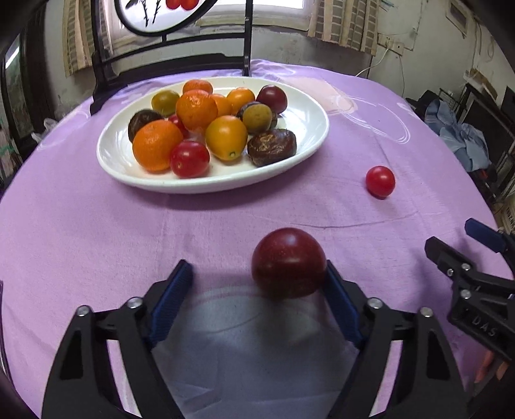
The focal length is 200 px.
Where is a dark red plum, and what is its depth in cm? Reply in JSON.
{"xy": [287, 261], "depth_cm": 9.0}
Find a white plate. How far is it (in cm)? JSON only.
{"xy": [308, 106], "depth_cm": 21.2}
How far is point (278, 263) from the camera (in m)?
0.090
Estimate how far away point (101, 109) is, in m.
0.293
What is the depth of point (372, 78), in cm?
76.9
